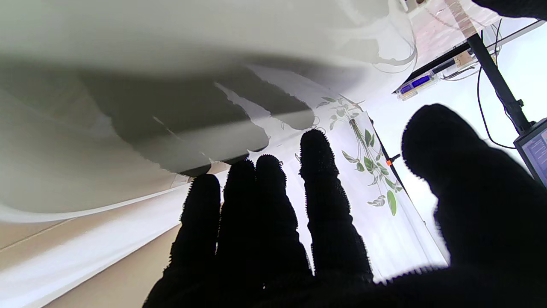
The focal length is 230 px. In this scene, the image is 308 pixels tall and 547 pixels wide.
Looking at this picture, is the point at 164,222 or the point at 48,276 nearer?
the point at 48,276

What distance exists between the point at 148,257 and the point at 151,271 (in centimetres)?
2.0

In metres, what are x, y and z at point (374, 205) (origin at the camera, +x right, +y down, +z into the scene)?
(0.405, 0.213, 0.951)

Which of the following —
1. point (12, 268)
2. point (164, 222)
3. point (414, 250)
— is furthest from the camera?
point (414, 250)

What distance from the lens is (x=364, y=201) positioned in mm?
926

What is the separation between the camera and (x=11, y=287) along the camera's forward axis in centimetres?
24.9

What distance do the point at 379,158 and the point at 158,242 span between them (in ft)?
3.541

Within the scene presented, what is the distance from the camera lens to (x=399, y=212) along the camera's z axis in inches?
41.76

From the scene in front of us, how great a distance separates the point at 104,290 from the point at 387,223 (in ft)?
3.092

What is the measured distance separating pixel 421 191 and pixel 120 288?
1.269 meters

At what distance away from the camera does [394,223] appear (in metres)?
0.986

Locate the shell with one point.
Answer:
(129, 86)

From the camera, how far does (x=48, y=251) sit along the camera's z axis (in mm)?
278

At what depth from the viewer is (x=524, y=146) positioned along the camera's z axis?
26.49 inches

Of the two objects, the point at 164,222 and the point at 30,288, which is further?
the point at 164,222

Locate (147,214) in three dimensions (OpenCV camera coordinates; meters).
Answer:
(-0.201, 0.096, 0.366)

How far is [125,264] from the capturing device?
330 mm

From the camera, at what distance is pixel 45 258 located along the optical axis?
0.274 metres
